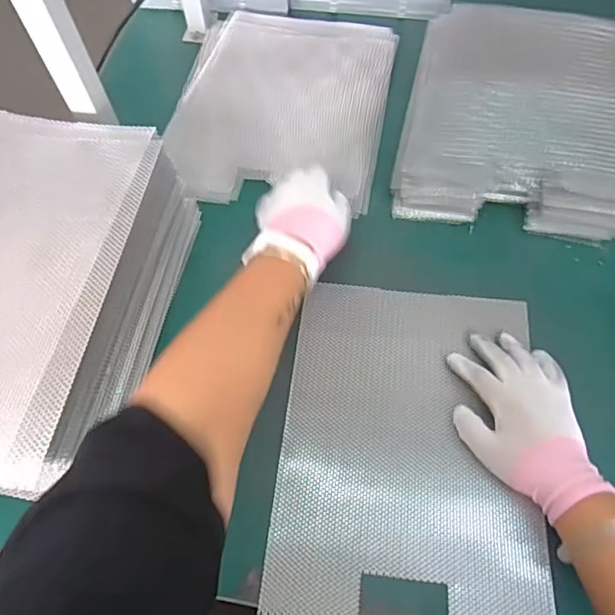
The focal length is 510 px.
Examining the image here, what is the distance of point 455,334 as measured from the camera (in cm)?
54.8

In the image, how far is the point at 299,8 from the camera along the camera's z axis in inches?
32.38

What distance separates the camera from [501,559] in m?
0.44

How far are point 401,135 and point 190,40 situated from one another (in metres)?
0.39

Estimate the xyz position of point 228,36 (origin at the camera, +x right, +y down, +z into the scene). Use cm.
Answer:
(-11.6, -40.2, 76.5)

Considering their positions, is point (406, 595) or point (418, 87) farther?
point (418, 87)

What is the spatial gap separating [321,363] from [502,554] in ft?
0.80

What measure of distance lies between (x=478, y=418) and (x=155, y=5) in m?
0.79

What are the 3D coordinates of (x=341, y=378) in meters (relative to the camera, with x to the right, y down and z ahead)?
(0.036, 0.075, 0.538)

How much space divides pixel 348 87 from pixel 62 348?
1.731 ft

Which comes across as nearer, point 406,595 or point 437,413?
point 406,595

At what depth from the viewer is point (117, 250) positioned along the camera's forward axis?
44.8 centimetres

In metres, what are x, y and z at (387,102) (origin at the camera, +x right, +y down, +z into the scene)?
(0.112, -0.286, 0.709)

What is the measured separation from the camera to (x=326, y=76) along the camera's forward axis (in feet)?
2.40

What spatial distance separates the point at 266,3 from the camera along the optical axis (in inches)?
31.42

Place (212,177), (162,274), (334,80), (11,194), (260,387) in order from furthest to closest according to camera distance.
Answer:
(334,80), (212,177), (162,274), (11,194), (260,387)

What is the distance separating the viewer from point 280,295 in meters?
0.44

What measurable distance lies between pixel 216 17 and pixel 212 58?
0.12 metres

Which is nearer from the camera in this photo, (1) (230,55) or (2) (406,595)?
(2) (406,595)

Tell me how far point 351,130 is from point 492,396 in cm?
39.8

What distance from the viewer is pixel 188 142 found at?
0.66 m

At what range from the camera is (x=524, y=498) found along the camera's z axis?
1.487 feet

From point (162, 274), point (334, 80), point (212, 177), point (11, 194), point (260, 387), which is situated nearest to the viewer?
point (260, 387)
